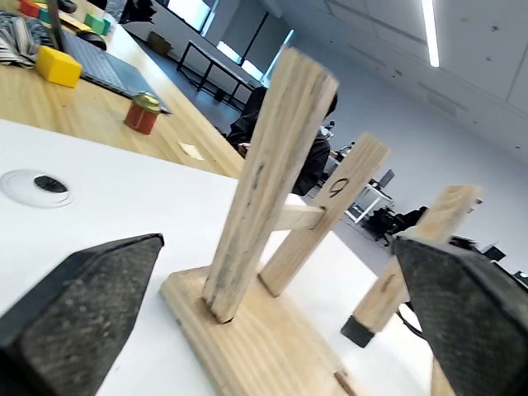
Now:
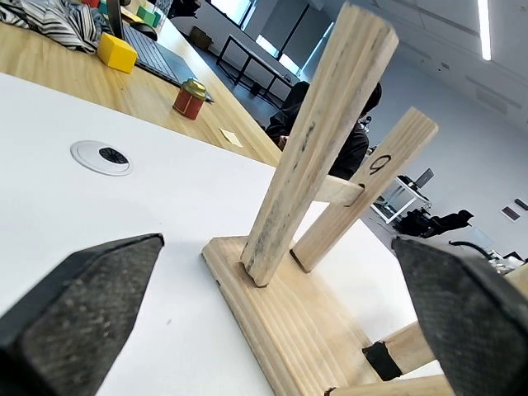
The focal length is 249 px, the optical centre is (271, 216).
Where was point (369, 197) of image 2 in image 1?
[331, 218]
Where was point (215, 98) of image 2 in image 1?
[173, 109]
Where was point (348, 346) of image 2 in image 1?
[319, 373]
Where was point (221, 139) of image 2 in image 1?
[179, 154]
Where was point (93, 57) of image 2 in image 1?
[31, 72]
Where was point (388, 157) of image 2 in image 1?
[346, 181]
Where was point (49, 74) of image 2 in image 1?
out of view
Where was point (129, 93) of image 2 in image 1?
[72, 110]
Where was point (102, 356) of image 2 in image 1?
on the gripper
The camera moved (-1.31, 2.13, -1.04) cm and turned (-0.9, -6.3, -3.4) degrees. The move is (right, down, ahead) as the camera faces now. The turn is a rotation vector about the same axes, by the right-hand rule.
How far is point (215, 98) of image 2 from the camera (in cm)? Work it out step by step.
Same point in image 1: (173, 109)
Lens distortion: small
Corrected for the turn = (173, 109) rotated by (0.9, 6.3, 3.4) degrees = (209, 103)
Shift in x = 209 − 215 = -6 px, too small to triangulate
Depth by eye ≈ 78.7 cm
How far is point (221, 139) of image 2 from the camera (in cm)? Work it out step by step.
Same point in image 1: (179, 154)
Lens distortion: small
Corrected for the turn = (179, 154) rotated by (0.9, 6.3, 3.4) degrees = (212, 148)
Shift in x = 212 − 221 = -9 px, too small to triangulate
Depth by eye ≈ 58.2 cm
